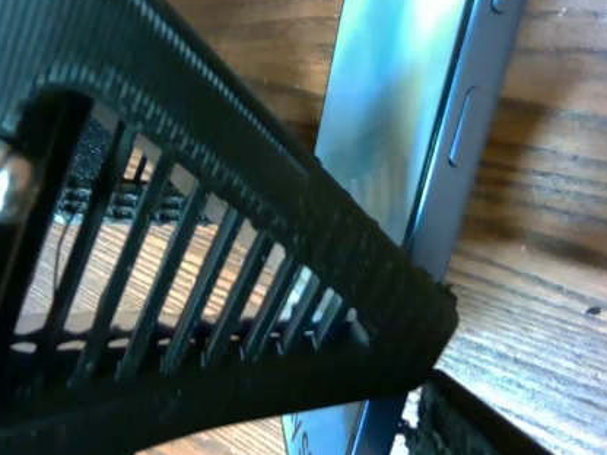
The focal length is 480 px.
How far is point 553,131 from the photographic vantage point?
0.114m

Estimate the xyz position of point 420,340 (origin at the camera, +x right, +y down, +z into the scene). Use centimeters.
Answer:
(1.7, 1.6, 6.9)

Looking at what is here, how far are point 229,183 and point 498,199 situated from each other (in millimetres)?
95

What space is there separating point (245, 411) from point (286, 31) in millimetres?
119

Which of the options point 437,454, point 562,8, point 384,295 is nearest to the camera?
point 384,295

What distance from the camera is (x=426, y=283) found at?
66 mm

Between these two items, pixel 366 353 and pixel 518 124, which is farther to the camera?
pixel 518 124

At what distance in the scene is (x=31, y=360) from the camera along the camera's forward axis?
5.1 cm

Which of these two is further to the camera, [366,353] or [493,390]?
[493,390]

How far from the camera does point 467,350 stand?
0.136 meters

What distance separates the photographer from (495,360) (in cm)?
13.3

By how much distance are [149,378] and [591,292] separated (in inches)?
4.22

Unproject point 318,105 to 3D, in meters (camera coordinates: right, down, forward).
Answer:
(0.005, -0.037, 0.144)

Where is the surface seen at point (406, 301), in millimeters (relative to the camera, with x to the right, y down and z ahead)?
(14, 10, 65)

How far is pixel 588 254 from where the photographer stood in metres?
0.115

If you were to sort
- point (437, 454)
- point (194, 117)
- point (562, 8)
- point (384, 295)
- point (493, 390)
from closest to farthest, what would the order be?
point (194, 117) → point (384, 295) → point (437, 454) → point (562, 8) → point (493, 390)

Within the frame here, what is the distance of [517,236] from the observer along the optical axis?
0.123m

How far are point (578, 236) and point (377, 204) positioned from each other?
0.193ft

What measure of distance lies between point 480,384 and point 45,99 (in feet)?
0.439

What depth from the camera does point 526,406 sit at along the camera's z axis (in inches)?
5.16

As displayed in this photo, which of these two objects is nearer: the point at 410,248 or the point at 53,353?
the point at 53,353

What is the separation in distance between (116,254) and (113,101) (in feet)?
0.621

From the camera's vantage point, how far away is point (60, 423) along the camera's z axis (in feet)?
0.162
